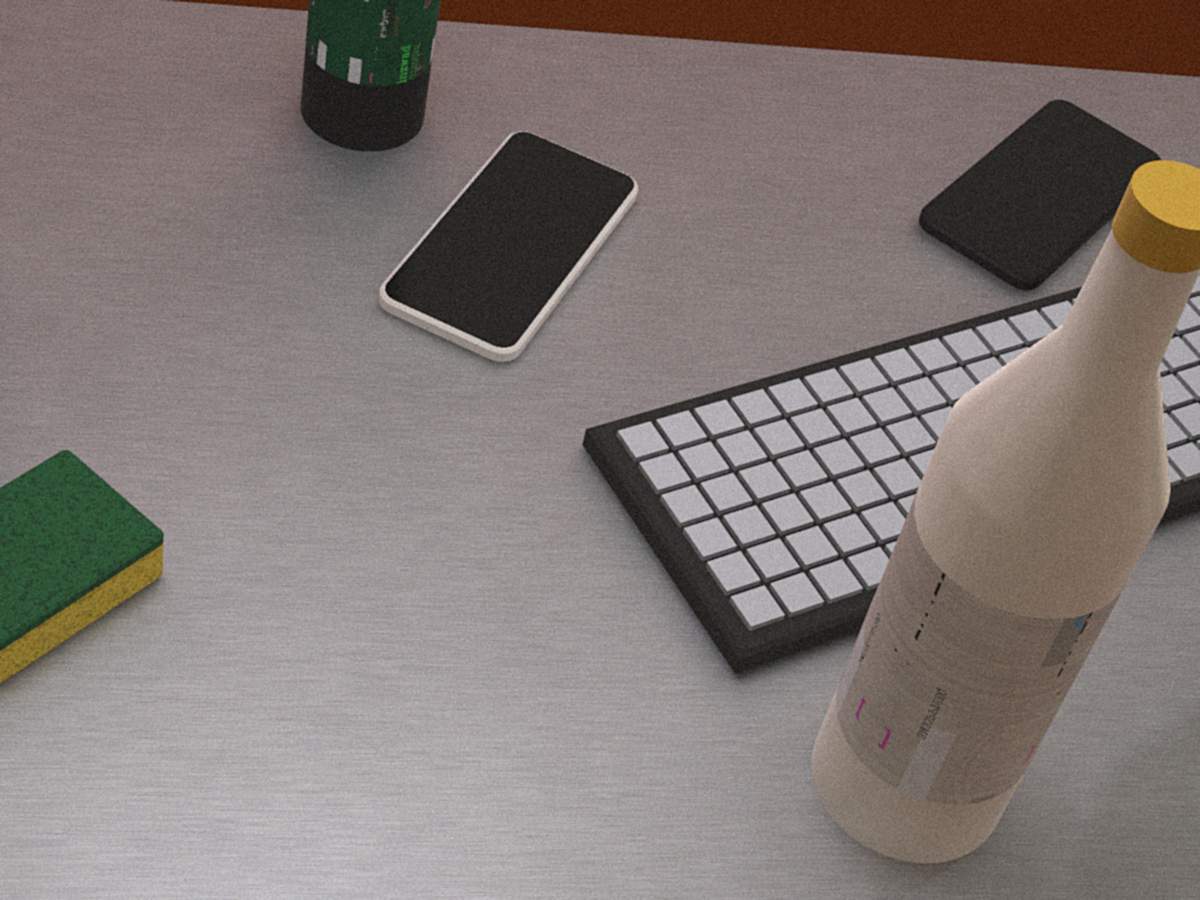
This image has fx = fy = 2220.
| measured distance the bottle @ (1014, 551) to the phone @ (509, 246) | 14.8 inches |
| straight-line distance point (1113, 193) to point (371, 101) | 14.8 inches |
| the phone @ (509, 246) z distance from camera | 39.9 inches |
